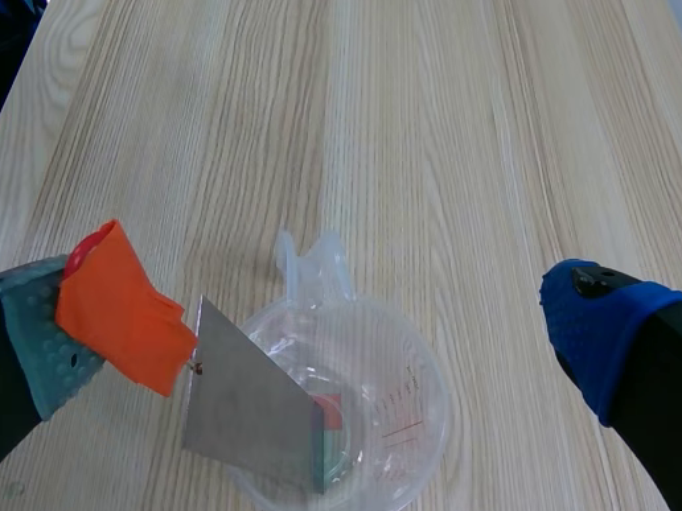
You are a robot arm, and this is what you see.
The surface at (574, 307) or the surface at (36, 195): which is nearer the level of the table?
surface at (36, 195)
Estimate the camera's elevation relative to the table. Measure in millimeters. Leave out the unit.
287
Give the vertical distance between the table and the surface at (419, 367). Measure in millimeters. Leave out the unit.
76
